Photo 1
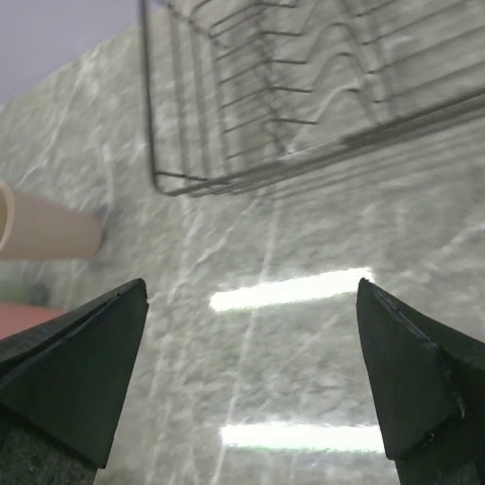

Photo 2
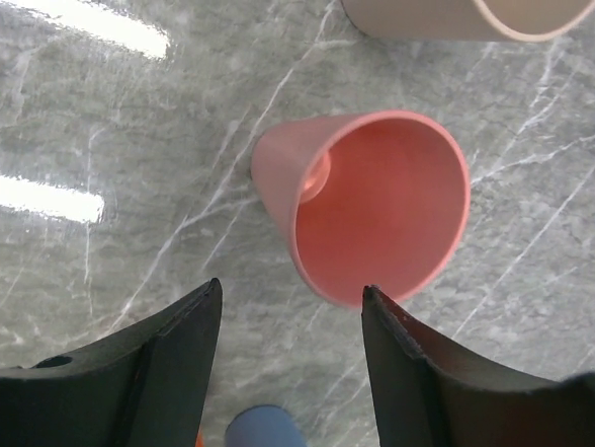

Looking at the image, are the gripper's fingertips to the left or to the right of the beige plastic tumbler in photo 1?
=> Right
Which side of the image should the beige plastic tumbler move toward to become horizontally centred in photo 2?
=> Left
